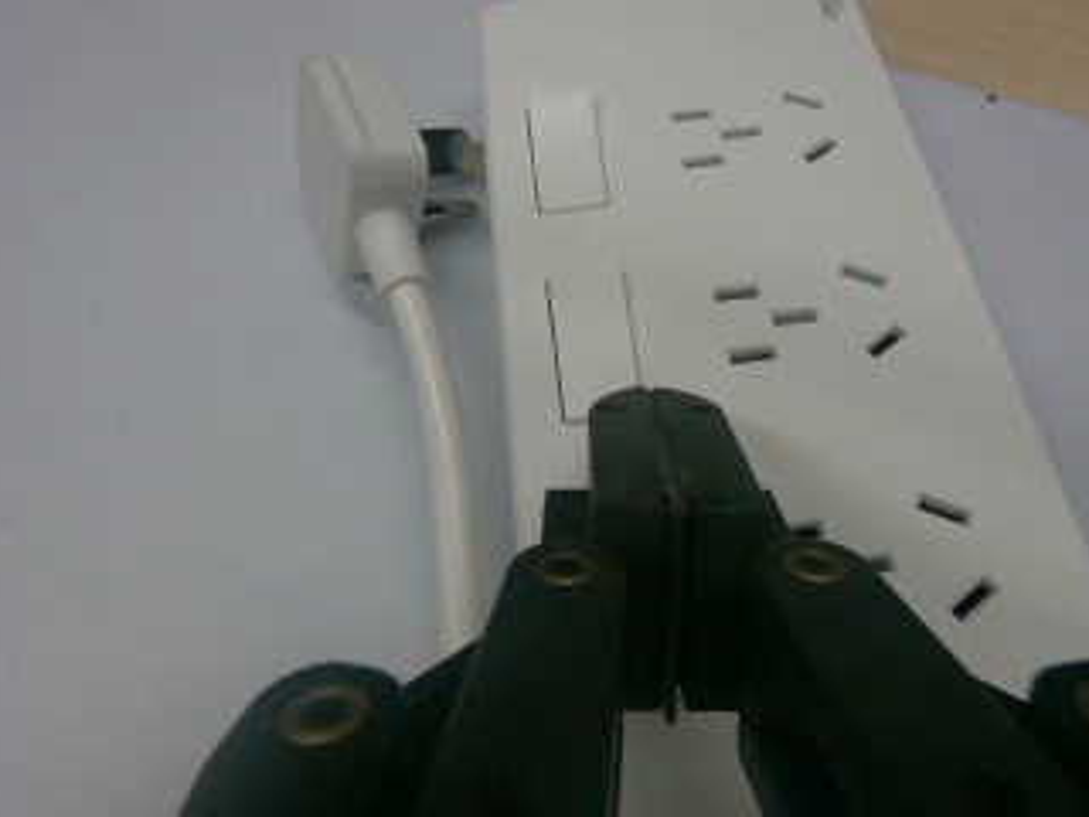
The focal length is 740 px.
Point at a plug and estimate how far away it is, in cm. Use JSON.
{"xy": [362, 154], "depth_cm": 13.8}
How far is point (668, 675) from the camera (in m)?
0.080
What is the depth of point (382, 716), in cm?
5.8
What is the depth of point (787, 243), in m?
0.136
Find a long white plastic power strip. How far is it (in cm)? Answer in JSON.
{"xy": [733, 263], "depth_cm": 13.5}
